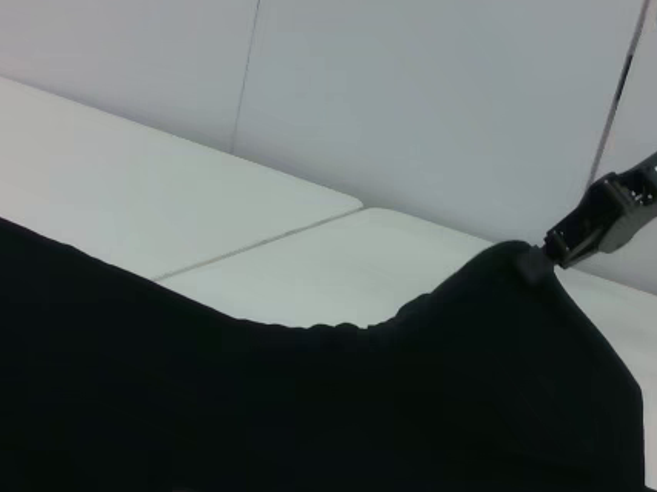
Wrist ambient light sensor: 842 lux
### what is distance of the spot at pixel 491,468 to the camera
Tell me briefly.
Approximately 45.9 cm.

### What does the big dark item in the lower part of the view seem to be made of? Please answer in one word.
Fabric

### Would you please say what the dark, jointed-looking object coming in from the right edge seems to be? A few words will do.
A robot gripper finger

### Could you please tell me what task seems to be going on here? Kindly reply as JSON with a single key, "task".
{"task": "lifting or moving a piece of dark fabric with a gripper"}

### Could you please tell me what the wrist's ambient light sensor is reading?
842 lux

